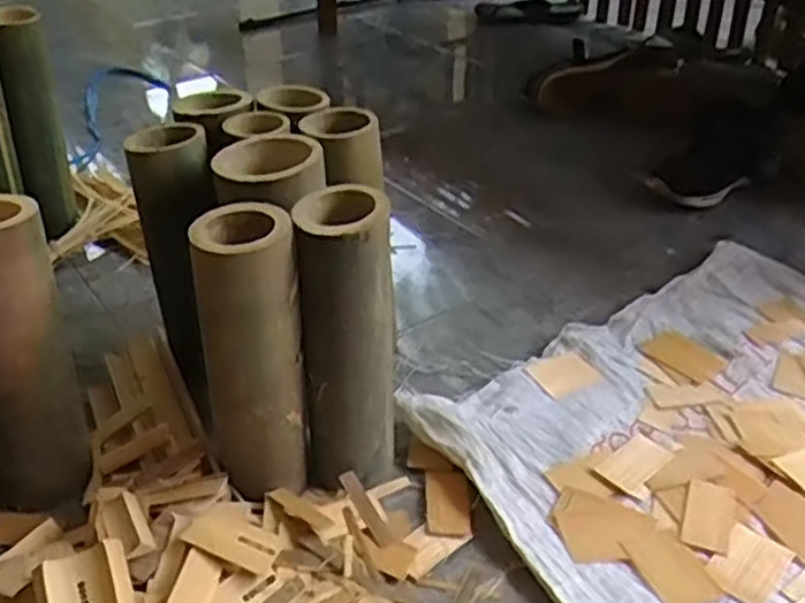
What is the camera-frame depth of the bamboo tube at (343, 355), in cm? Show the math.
Opposite edges: (352, 185), (366, 486)
Physical span parallel to the image plane: about 26.9 cm
Span in the image = sqrt((366 - 352)^2 + (486 - 185)^2) = 301 px
Focal length: about 810 px
Distance = focal length * physical span / span in the image = 810 * 26.9 / 301 = 72.4 cm
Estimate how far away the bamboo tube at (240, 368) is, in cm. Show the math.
Opposite edges: (230, 203), (264, 496)
Physical span parallel to the image plane: about 24.9 cm
Span in the image = sqrt((264 - 230)^2 + (496 - 203)^2) = 295 px
Distance = focal length * physical span / span in the image = 810 * 24.9 / 295 = 68.4 cm
